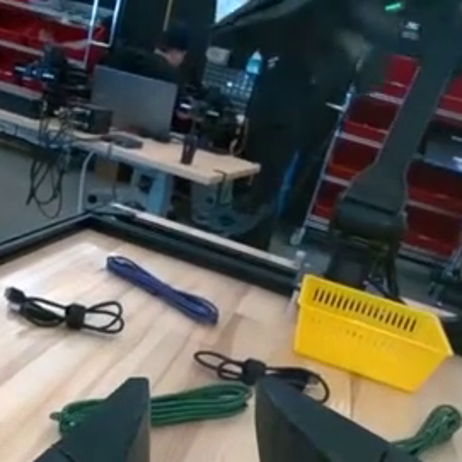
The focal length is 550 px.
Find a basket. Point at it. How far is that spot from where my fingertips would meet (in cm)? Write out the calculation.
Where the fingertips would meet: at (207, 406), depth ≈ 11.0 cm
Basket: at (365, 333), depth ≈ 54.3 cm
Ahead = object depth − fingertip depth = 54.3 − 11.0 = 43.3 cm
Right of the fingertips ≈ 19.6 cm
Down from the fingertips ≈ 0.4 cm
Distance = √(ahead² + right² + down²) = √(43.3² + 19.6² + 0.4²) = 47.5 cm
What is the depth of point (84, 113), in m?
2.15
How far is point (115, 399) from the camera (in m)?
0.09
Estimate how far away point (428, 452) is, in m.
0.46
